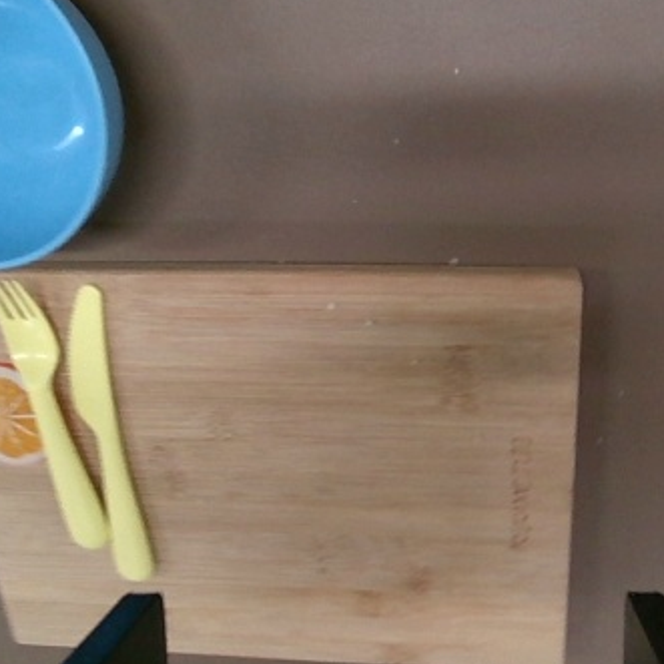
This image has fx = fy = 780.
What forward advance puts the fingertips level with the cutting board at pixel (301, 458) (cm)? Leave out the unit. 23.4
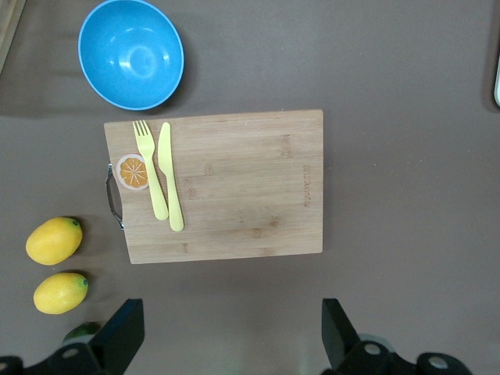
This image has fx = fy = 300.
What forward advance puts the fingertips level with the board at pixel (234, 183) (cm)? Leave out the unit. 31.9
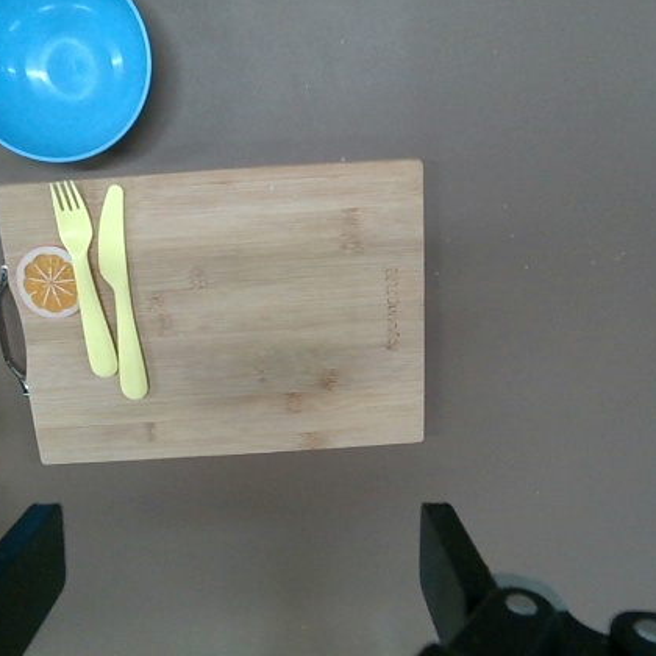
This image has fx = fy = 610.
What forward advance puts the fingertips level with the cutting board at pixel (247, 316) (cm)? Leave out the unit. 32.3
